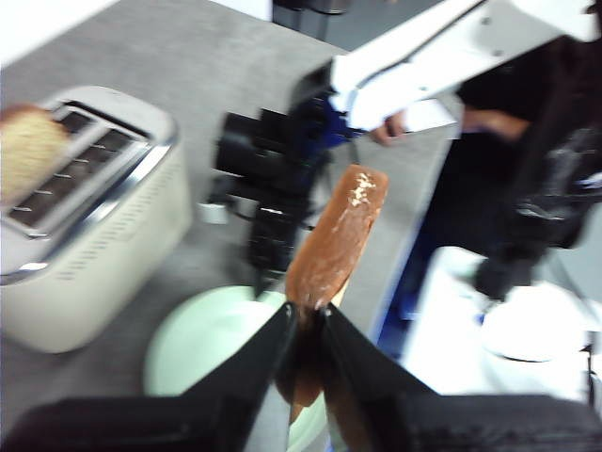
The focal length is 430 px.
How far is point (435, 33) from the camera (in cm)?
34.6
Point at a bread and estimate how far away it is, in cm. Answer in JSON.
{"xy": [339, 236], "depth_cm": 13.2}
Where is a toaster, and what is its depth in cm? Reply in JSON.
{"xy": [95, 245], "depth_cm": 40.7}
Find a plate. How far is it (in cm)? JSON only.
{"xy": [208, 340], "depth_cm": 49.9}
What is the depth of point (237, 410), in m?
0.068
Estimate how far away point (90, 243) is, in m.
0.400
